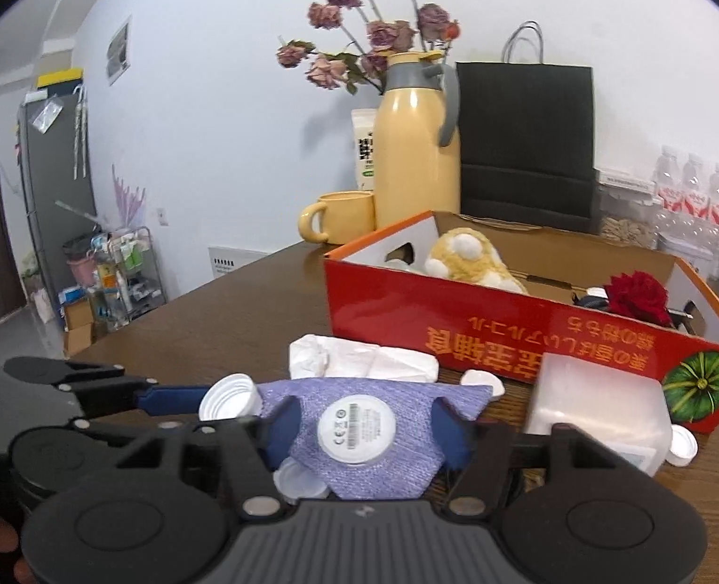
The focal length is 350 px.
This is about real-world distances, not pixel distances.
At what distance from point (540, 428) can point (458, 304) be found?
0.10m

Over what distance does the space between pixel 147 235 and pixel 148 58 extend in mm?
893

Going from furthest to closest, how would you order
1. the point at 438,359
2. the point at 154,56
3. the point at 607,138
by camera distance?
1. the point at 154,56
2. the point at 607,138
3. the point at 438,359

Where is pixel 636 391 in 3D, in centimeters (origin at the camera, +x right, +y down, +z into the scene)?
(15.4, 5.1, 14.2)

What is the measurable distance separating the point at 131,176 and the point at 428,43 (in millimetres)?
1660

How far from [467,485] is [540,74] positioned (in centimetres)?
62.0

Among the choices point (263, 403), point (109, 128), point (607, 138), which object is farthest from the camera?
point (109, 128)

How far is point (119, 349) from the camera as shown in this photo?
29.7 cm

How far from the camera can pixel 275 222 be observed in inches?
40.77

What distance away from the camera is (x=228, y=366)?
0.27m

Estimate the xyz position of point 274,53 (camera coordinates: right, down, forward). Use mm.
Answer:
(-246, -694, 817)

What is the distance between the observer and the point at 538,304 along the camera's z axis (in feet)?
0.61

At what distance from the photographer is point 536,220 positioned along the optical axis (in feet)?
1.75

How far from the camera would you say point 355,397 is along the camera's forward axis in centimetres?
18.2

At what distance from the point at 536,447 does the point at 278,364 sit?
0.22m

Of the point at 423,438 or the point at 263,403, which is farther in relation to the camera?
the point at 263,403

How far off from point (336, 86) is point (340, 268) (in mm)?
465

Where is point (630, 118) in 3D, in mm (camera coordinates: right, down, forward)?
(501, -341, 448)

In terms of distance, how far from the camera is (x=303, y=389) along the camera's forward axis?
19.5cm

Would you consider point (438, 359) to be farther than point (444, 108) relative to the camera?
No

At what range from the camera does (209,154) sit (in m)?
1.10

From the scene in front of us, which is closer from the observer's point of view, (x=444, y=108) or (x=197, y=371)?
(x=197, y=371)

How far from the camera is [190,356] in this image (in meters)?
0.28
